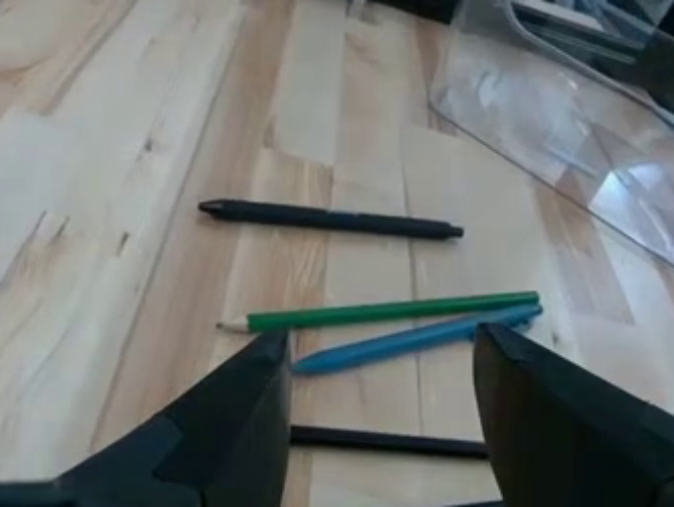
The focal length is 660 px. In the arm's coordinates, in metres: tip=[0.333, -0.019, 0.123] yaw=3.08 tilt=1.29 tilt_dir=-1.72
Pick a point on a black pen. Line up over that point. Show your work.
Black pen: at (333, 221)
Going straight down, the gripper lands: below the image
Error right in the image: about 0.031 m
Error up in the image: about 0.204 m
Image right, in the arm's axes = (cos(yaw), sin(yaw)) = (cos(3.08), sin(3.08)) = (-0.998, 0.062)
Image up, in the arm's axes = (-sin(yaw), cos(yaw)) = (-0.062, -0.998)
Move = error right * image right + error up * image up = 0.031 * (-0.998, 0.062) + 0.204 * (-0.062, -0.998) = (-0.044, -0.202) m
Goal = tip + move = (0.333, -0.019) + (-0.044, -0.202) = (0.289, -0.221) m
Distance to move = sqrt((-0.044)^2 + (-0.202)^2) = 0.207 m
Lined up before moving (within 0.02 m)? 0.207 >= 0.02, so no
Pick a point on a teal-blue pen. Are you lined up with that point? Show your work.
Teal-blue pen: at (414, 340)
Going straight down, the gripper lands: below the image
Error right in the image: about 0.069 m
Error up in the image: about 0.132 m
Image right, in the arm's axes = (cos(yaw), sin(yaw)) = (cos(3.08), sin(3.08)) = (-0.998, 0.062)
Image up, in the arm's axes = (-sin(yaw), cos(yaw)) = (-0.062, -0.998)
Move = error right * image right + error up * image up = 0.069 * (-0.998, 0.062) + 0.132 * (-0.062, -0.998) = (-0.077, -0.127) m
Goal = tip + move = (0.333, -0.019) + (-0.077, -0.127) = (0.256, -0.146) m
Distance to move = sqrt((-0.077)^2 + (-0.127)^2) = 0.149 m
Lined up (within 0.02 m)? 0.149 >= 0.02, so no
